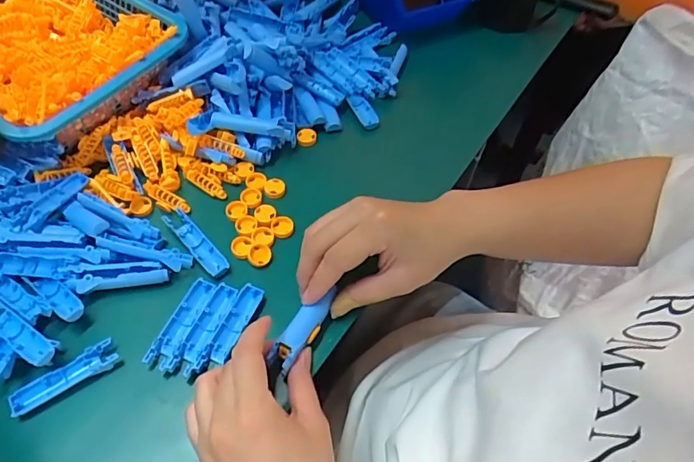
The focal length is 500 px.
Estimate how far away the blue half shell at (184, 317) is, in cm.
39.4
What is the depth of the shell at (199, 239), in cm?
43.5
